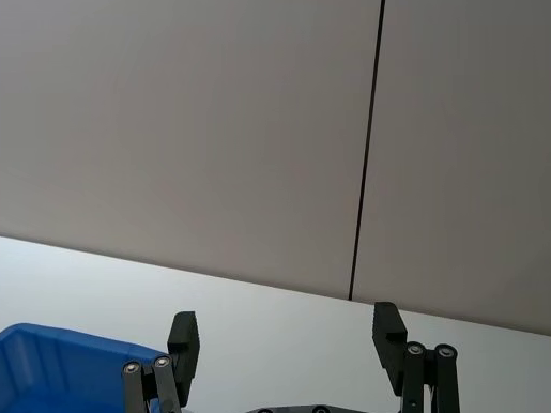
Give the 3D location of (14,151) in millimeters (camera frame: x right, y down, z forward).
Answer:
(-409, -86, 653)

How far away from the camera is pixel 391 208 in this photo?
1.708 ft

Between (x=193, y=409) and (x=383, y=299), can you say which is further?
(x=383, y=299)

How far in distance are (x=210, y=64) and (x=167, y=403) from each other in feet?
1.513

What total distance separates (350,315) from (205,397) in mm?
217

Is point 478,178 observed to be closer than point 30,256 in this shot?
Yes

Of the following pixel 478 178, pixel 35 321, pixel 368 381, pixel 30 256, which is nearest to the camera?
pixel 368 381

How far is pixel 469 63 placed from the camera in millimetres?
438

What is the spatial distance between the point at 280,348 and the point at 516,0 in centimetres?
43.5

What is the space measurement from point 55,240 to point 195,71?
388mm

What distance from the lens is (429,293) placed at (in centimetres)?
54.8

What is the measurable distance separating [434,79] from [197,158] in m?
0.310

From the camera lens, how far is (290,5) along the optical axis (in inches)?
18.43

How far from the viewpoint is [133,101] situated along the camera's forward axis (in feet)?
1.858

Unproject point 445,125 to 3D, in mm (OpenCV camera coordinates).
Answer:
(188, -89, 467)

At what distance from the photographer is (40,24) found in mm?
559

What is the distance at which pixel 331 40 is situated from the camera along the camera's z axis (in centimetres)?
46.9

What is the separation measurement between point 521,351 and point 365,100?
0.346 m

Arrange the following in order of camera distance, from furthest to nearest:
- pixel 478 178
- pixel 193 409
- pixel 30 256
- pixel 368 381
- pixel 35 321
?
pixel 30 256 > pixel 35 321 > pixel 478 178 > pixel 368 381 > pixel 193 409

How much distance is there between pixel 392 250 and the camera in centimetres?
54.2

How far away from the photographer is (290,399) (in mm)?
419

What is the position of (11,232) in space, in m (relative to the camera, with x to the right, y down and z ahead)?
(-0.457, 0.045, 0.720)
